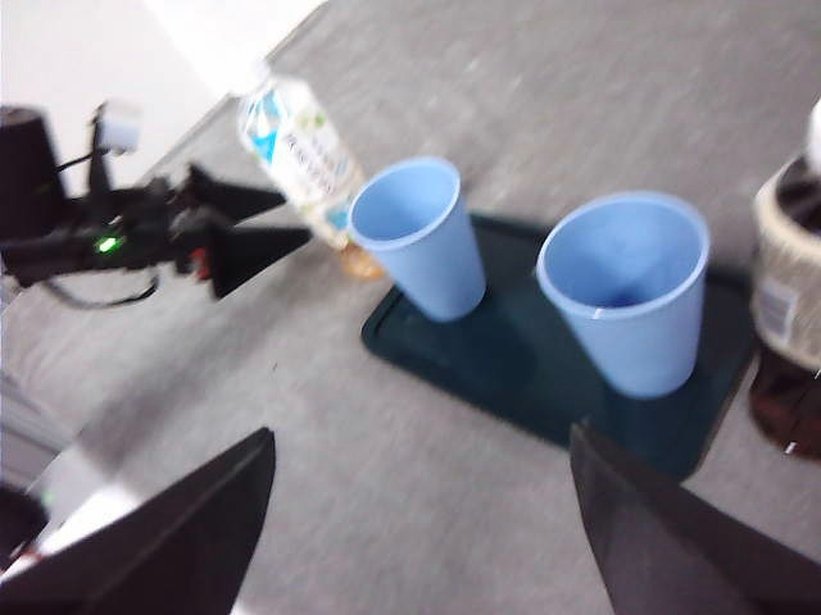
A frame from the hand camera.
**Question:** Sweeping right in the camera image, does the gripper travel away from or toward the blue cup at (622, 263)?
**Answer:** Toward

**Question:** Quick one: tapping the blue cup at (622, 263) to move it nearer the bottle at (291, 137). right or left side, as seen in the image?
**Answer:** Right

